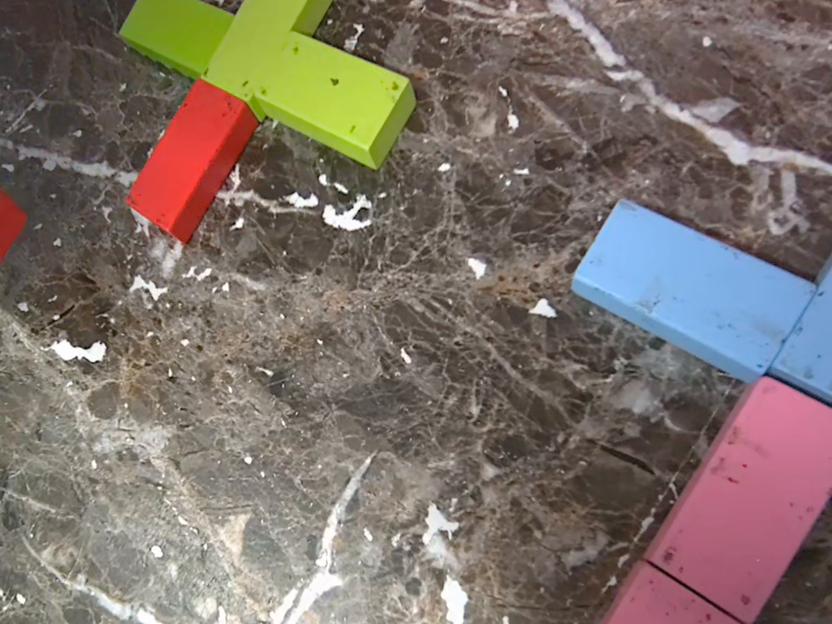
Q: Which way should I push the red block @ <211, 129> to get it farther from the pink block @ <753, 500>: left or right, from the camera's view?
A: left
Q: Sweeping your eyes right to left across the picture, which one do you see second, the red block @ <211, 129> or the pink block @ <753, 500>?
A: the red block
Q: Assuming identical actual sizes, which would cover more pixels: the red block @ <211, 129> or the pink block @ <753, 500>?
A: the pink block
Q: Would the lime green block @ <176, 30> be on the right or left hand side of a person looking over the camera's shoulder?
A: left
